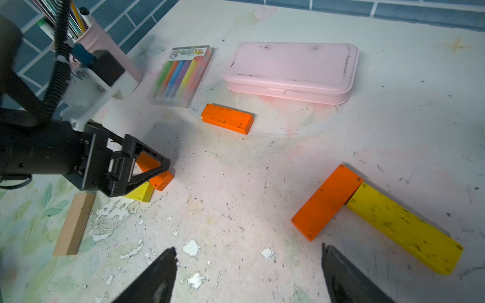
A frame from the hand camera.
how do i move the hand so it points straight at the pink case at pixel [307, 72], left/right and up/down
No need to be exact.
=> 0.09m right, then 0.08m up.
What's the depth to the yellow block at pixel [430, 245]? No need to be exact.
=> 0.16m.
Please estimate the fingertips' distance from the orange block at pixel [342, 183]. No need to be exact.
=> 0.15m.
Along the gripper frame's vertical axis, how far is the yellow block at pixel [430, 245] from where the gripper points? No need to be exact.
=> 0.05m down.
